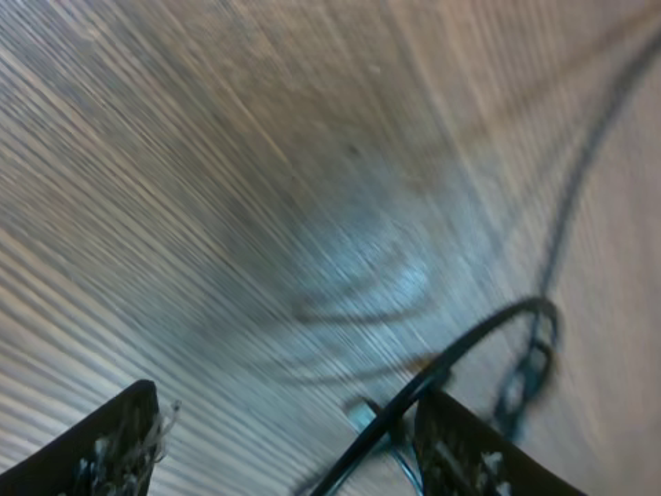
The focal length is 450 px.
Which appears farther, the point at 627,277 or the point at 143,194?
the point at 627,277

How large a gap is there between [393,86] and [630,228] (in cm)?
13.1

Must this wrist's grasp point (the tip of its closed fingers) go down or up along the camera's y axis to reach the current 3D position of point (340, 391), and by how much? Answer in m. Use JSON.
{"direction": "down", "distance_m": 0.030}

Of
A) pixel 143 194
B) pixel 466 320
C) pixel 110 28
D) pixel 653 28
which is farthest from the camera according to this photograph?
pixel 466 320

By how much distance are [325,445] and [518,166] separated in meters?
0.154

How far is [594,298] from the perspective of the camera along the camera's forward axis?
21.7 centimetres

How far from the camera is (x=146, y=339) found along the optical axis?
152 mm

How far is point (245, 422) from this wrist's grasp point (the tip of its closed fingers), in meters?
0.109

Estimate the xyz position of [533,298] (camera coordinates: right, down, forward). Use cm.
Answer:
(8.9, 2.2, 20.3)

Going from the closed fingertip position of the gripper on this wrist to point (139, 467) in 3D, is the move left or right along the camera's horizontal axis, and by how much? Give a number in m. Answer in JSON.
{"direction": "left", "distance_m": 0.027}

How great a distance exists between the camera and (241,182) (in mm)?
132

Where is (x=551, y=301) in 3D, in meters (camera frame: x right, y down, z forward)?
(0.098, 0.024, 0.208)

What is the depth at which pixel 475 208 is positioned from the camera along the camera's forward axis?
165 mm

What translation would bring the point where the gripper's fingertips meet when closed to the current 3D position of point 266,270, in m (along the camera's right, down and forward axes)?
(-0.013, -0.026, 0.057)

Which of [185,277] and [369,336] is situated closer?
[185,277]

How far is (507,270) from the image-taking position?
0.617 feet

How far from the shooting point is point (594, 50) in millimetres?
145

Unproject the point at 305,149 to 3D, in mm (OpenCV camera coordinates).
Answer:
(-8, -29, 132)

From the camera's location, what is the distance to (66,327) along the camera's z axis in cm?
14.0

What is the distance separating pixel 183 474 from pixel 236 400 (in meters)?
0.054

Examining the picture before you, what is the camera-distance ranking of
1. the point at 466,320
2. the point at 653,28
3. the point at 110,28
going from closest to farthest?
the point at 110,28
the point at 653,28
the point at 466,320

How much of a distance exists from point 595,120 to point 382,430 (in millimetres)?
164

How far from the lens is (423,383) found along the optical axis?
0.702ft

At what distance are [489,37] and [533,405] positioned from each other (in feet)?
0.670

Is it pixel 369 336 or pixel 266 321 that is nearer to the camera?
pixel 266 321

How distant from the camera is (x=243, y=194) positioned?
0.440 ft

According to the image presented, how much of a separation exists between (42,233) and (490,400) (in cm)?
22.1
